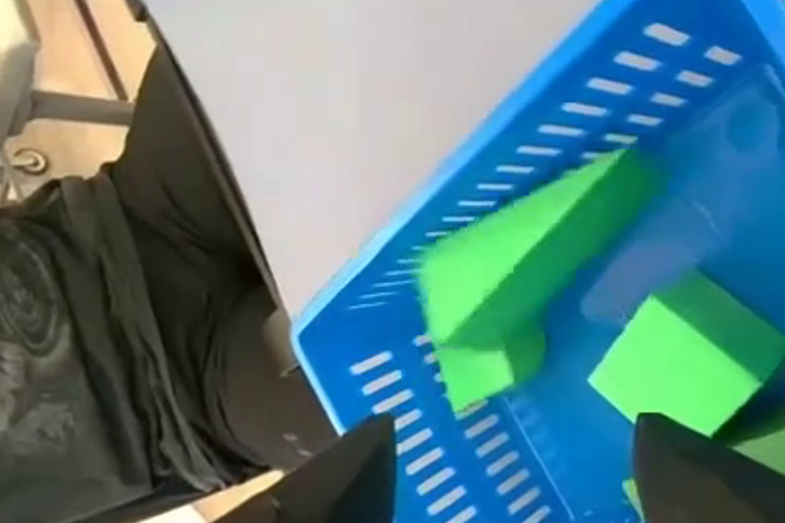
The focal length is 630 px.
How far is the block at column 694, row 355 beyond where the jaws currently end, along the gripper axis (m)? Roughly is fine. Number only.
0.03
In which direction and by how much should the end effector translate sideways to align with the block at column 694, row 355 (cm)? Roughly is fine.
right: 4
